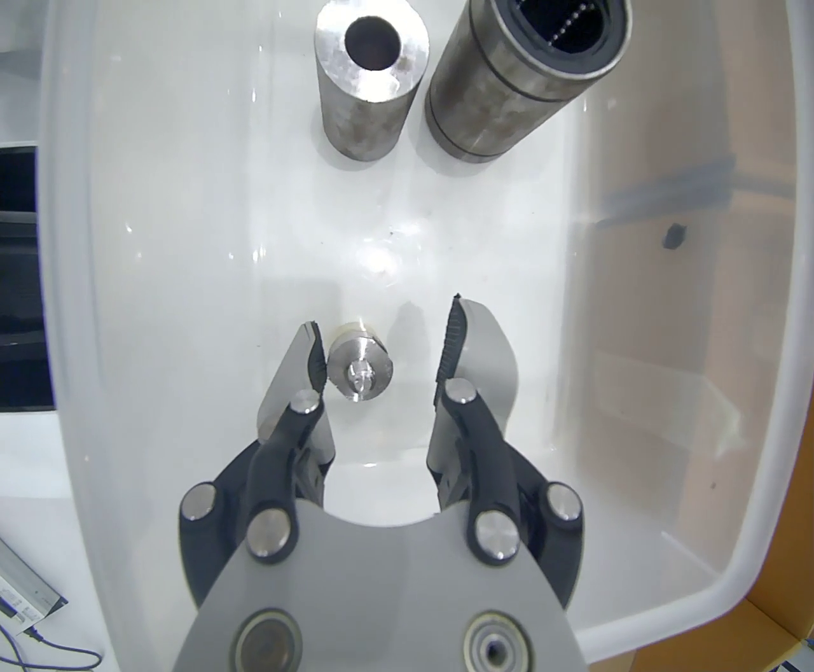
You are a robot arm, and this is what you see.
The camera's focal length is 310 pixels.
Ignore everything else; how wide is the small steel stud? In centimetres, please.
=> 2.7
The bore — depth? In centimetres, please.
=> 9.9
